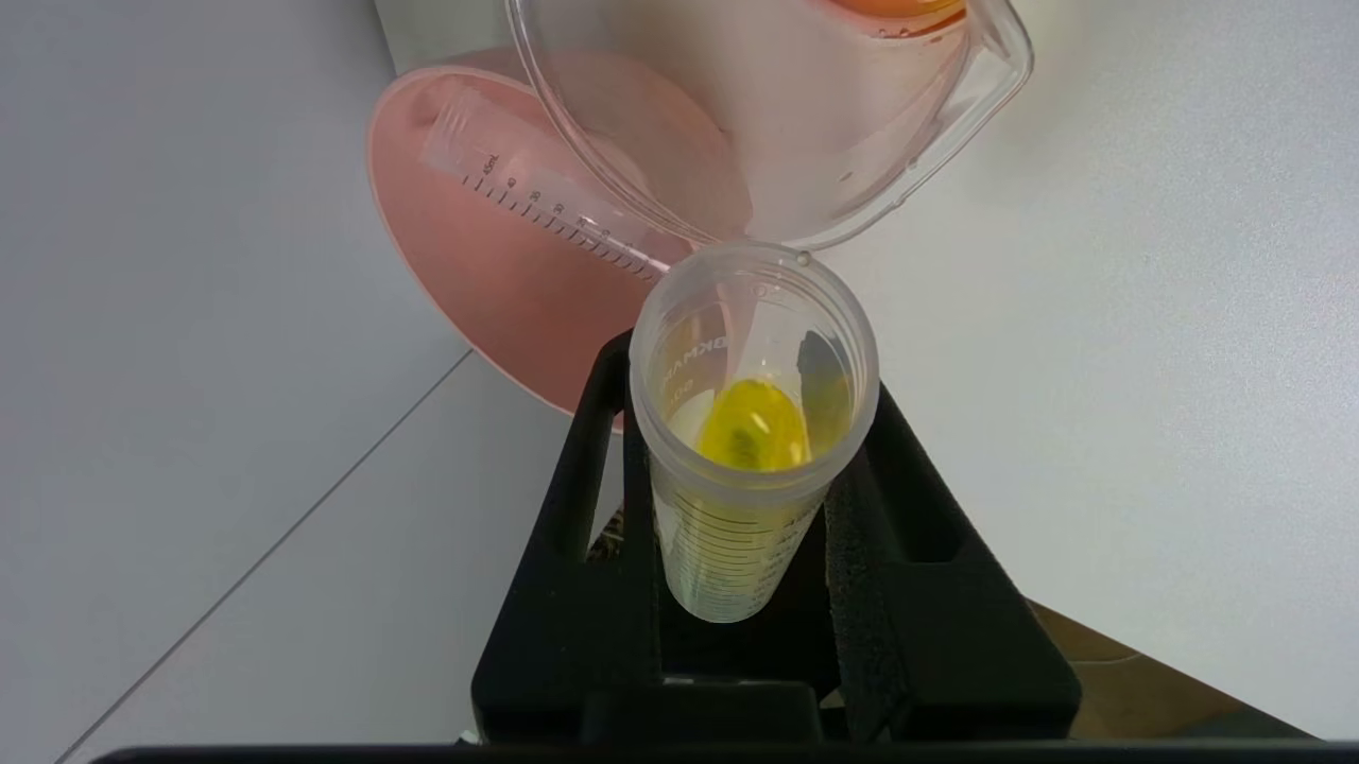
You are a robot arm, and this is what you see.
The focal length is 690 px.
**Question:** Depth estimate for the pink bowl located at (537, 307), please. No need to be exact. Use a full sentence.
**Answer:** The pink bowl located at (537, 307) lies at roughly 30 cm from the camera.

